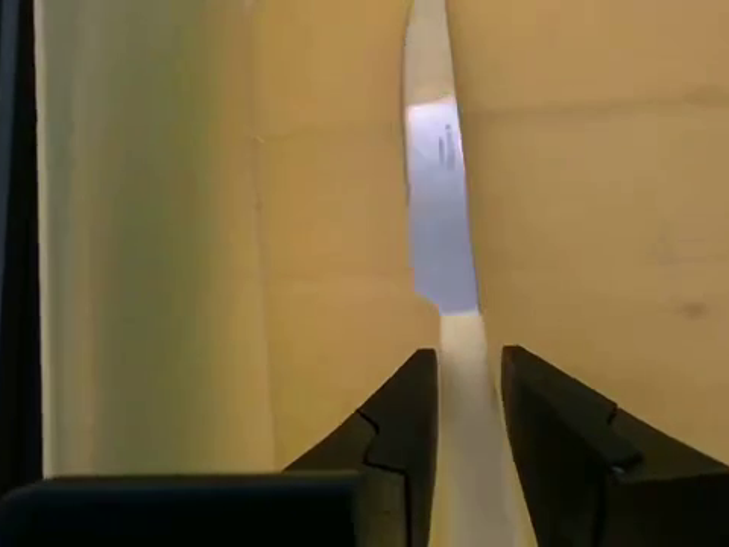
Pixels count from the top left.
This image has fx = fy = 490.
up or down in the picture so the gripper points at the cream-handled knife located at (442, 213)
up
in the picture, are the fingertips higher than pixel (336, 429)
yes
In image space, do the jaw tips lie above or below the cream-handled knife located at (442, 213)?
below
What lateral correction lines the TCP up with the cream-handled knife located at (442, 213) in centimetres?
left: 0.4 cm
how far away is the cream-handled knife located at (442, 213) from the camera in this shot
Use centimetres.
around 12.6 cm
